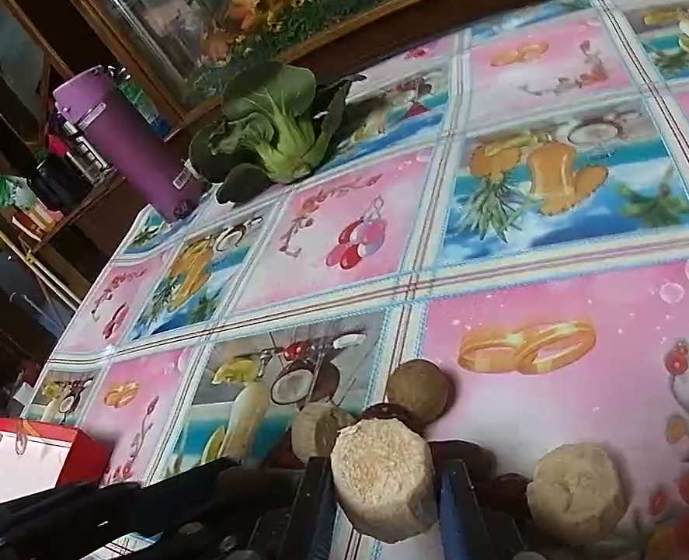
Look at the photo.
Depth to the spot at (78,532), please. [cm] I'd say 13.3 centimeters.
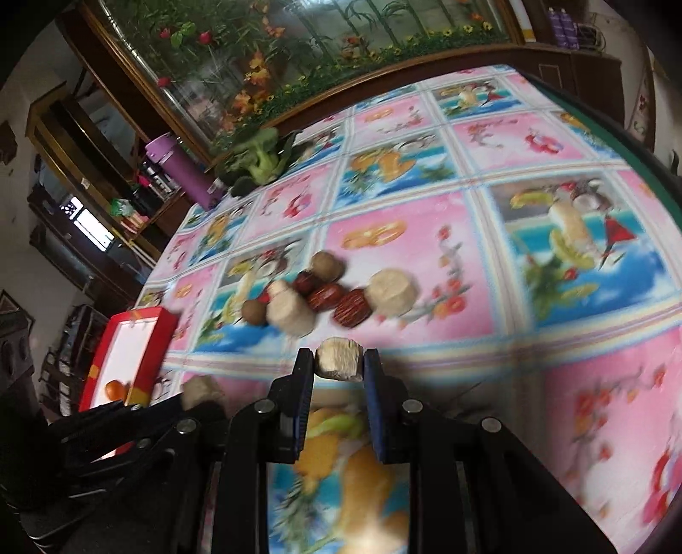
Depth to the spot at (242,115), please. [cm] I'd say 105.0 centimeters.
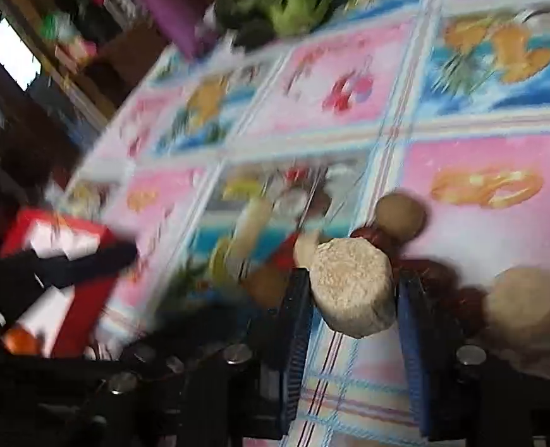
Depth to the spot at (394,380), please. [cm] I'd say 13.5 centimeters.
